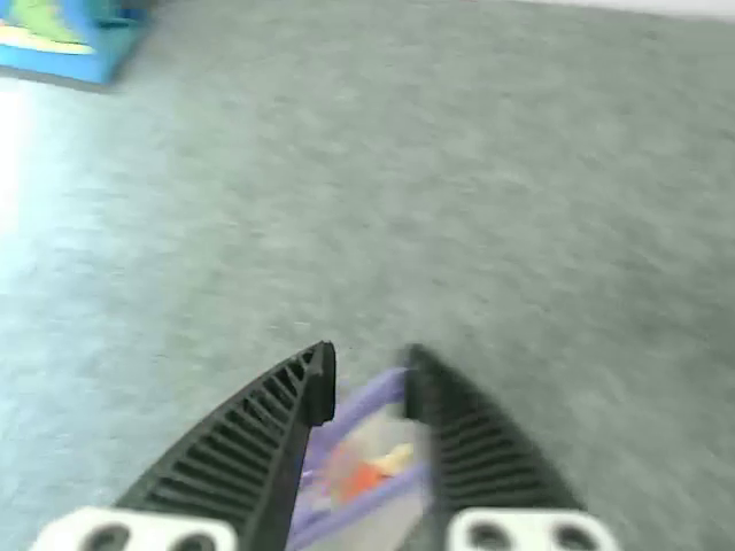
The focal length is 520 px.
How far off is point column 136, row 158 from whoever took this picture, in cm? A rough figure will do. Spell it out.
Forty-seven centimetres.
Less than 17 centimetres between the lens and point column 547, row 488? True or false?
True.
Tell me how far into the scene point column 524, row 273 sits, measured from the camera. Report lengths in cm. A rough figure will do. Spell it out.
Thirty-five centimetres.
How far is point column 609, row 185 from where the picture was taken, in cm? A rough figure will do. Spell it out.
Thirty-five centimetres.
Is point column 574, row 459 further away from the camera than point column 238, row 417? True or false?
True.
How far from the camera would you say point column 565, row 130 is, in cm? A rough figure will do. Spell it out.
Thirty-seven centimetres.
